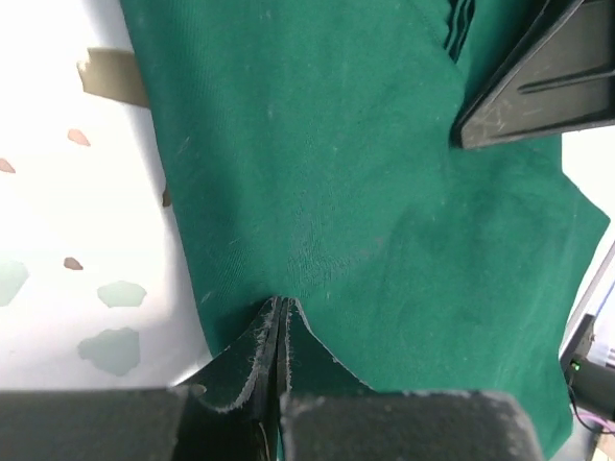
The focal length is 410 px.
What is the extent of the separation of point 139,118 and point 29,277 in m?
0.05

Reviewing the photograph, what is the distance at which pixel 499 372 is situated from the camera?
0.24m

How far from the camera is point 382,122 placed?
6.64 inches

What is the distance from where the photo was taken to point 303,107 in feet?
0.48

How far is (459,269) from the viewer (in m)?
0.21

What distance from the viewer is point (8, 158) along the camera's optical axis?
91mm

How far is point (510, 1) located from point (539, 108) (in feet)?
0.18

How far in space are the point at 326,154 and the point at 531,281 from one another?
0.550 feet

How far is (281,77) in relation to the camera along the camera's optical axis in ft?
0.45

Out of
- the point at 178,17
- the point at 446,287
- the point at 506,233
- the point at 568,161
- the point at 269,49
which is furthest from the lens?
the point at 568,161

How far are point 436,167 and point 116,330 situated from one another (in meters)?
0.16

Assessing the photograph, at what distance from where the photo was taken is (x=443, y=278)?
205mm

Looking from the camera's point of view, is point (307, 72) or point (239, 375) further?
point (307, 72)

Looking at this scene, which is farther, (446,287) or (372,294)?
(446,287)

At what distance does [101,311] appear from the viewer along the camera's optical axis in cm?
11.2

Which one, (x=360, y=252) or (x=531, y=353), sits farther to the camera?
(x=531, y=353)

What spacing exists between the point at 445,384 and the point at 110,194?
181 millimetres

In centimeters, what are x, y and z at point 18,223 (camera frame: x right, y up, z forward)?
(-6.8, 0.2, 9.4)

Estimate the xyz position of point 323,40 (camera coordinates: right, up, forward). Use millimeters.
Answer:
(6, 68, 144)

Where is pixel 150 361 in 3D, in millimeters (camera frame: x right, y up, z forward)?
(-49, -41, 125)

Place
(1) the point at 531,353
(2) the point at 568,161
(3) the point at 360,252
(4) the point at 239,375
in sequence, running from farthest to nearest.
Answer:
(2) the point at 568,161 → (1) the point at 531,353 → (3) the point at 360,252 → (4) the point at 239,375

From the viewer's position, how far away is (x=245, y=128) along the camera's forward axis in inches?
5.06

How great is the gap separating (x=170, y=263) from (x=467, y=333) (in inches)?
6.36
